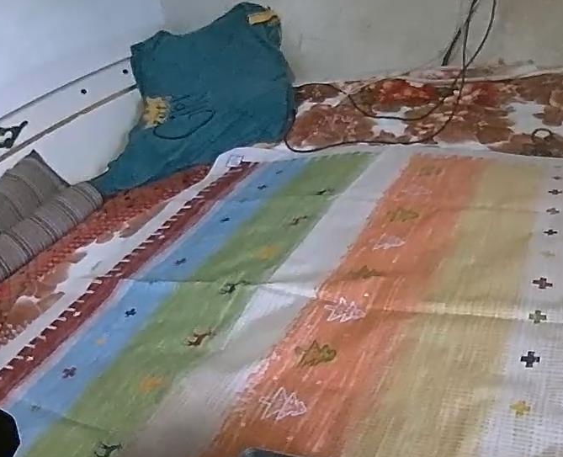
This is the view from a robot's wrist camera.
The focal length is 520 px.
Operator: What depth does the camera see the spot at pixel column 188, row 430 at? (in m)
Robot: roughly 0.408 m
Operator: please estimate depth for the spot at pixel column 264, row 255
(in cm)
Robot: roughly 65.0 cm
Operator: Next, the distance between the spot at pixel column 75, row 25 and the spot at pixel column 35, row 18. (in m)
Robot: roughly 0.120 m
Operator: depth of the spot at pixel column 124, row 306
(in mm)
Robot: roughly 638 mm
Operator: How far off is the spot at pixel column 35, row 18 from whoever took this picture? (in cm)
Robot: roughly 111.5 cm
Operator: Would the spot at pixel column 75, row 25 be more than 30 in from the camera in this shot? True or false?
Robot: true
